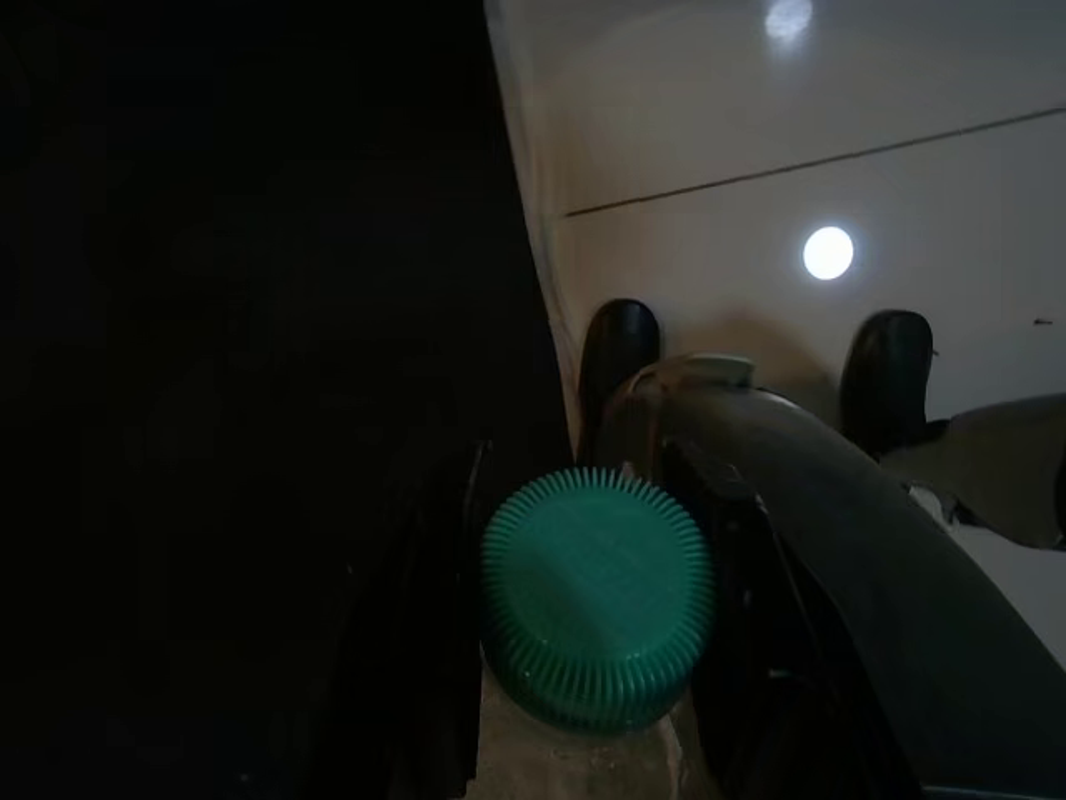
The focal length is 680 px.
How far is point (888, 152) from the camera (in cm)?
54.3
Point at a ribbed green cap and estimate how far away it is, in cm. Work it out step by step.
Position in the image: (597, 605)
Edges: (597, 470), (597, 734)
Apparent size = 734 − 470 = 264 px
Real size ≈ 3.0 cm
Distance = focal length × real size / apparent size = 680 × 3.0 / 264 = 7.7 cm
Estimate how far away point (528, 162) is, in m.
0.545
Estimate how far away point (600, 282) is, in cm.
55.7
